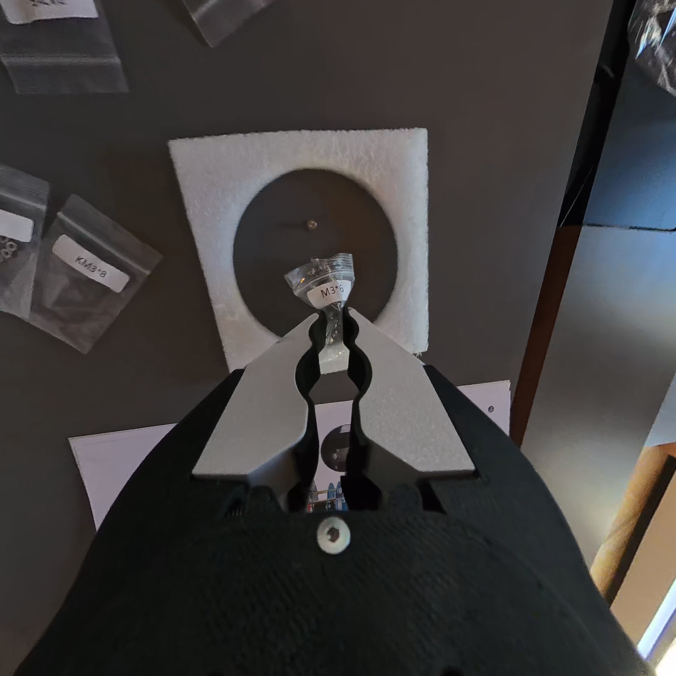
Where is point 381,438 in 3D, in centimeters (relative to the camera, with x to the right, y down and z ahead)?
(1.1, 2.5, 7.2)

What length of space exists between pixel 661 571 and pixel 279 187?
158.60 inches

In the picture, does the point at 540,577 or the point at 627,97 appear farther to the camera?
the point at 627,97

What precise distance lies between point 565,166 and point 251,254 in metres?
0.196

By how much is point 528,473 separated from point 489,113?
181 millimetres

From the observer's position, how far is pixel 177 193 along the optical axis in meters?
0.132

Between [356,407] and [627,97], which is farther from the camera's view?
[627,97]

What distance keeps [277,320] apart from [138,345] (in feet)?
0.236

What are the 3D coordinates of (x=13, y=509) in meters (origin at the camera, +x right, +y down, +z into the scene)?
(-0.179, 0.095, 0.157)

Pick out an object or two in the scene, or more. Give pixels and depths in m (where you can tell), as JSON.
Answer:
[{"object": "single loose screw", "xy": [312, 224], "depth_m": 0.149}, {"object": "dark tabletop", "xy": [475, 110], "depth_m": 0.152}, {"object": "small clear zip bag", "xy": [321, 278]}]

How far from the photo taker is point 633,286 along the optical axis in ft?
0.712

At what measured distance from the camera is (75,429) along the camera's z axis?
153 mm

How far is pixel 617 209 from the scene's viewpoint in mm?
192

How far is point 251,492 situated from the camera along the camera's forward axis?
0.060 metres

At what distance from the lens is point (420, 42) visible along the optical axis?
0.136m

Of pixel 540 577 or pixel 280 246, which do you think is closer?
pixel 540 577

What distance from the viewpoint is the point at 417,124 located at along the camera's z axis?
14.7cm

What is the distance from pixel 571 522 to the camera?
29.6 cm
